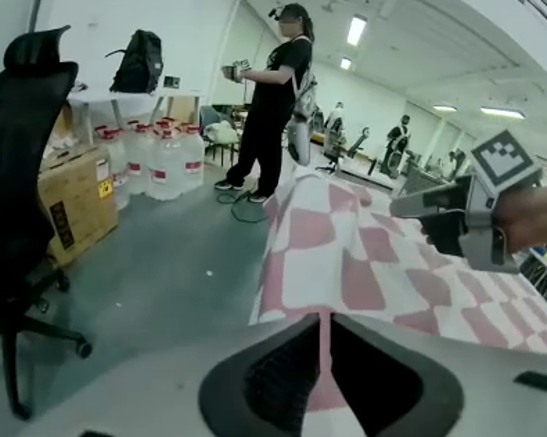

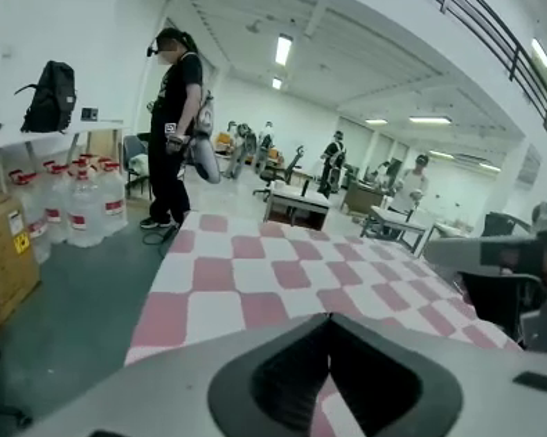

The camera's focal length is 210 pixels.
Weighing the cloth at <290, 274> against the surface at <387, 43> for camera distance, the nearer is the cloth at <290, 274>.
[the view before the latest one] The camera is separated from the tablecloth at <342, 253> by 0.3 m.
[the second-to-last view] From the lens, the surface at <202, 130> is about 2.8 m away.
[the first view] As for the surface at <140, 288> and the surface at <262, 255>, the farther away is the surface at <262, 255>.
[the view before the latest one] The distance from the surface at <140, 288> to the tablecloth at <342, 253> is 1.1 m.
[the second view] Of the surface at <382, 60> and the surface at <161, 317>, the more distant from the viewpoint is the surface at <382, 60>.
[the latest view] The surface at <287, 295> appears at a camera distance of 0.3 m.
